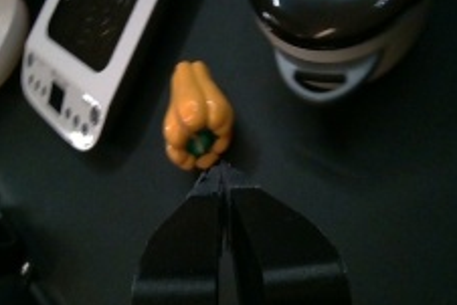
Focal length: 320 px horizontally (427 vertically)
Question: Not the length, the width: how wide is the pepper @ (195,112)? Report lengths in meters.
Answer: 0.049

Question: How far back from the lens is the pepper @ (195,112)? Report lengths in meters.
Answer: 0.217

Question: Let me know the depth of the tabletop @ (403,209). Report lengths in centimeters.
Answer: 18.9

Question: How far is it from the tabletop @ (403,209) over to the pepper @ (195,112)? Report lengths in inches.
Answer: 5.4

